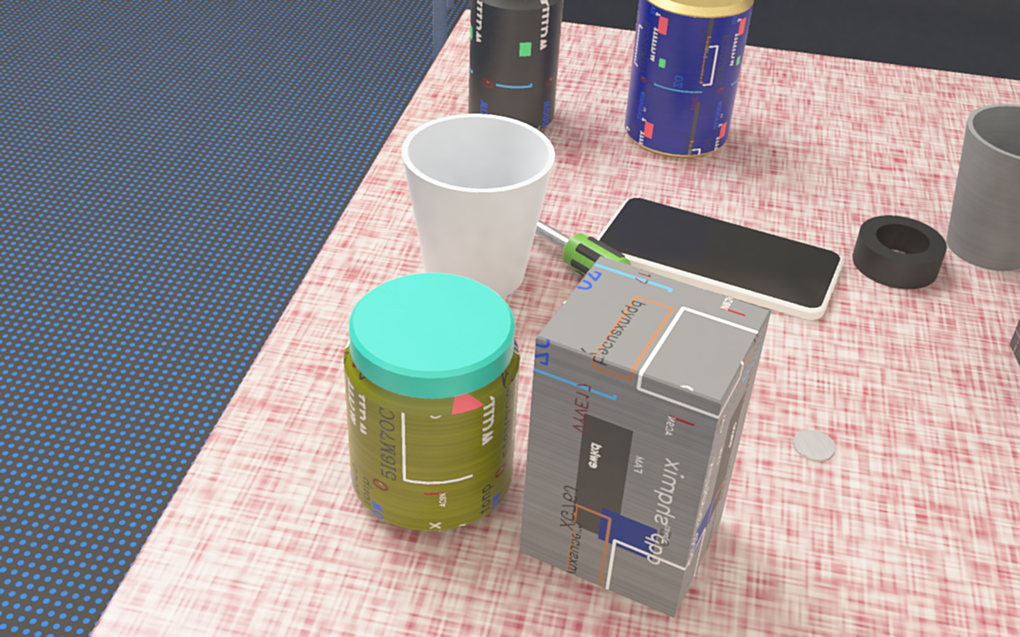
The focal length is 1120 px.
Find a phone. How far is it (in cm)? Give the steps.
Position in the image: (725, 257)
Edge pixels: (608, 222), (833, 289)
Apparent span = sqrt((833 - 608)^2 + (289 - 222)^2) = 235 px
Real span: about 14.0 cm
Depth = focal length * real span / apparent span = 1120 * 14.0 / 235 = 66.7 cm
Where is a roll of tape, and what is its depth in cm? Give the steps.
Position in the image: (896, 263)
Edge pixels: (857, 240), (941, 264)
Apparent span = sqrt((941 - 857)^2 + (264 - 240)^2) = 87 px
Real span: about 5.0 cm
Depth = focal length * real span / apparent span = 1120 * 5.0 / 87 = 64.4 cm
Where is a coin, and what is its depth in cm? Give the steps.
Position in the image: (814, 446)
Edge pixels: (793, 439), (834, 452)
Apparent span = sqrt((834 - 793)^2 + (452 - 439)^2) = 43 px
Real span: about 2.1 cm
Depth = focal length * real span / apparent span = 1120 * 2.1 / 43 = 54.7 cm
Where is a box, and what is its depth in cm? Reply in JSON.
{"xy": [637, 429], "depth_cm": 42.6}
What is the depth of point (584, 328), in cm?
42.8
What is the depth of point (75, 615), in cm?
127.9
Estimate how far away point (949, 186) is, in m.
0.766
